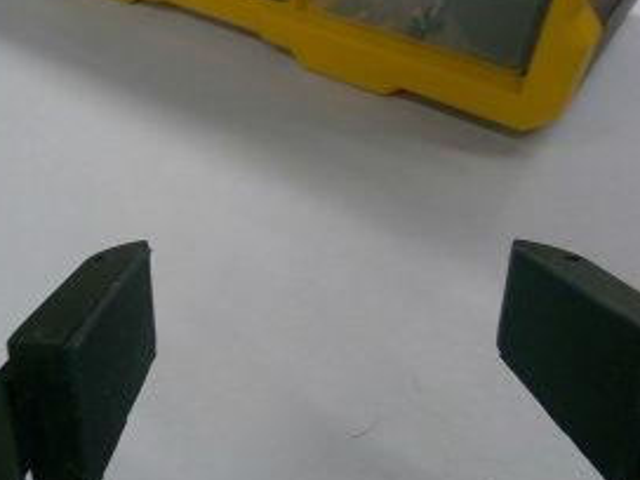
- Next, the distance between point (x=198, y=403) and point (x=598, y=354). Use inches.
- 4.6 in
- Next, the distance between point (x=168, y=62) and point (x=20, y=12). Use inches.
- 5.2 in
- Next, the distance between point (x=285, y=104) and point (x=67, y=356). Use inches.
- 8.2 in
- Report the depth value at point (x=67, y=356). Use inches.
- 2.5 in
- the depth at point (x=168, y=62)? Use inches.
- 11.1 in
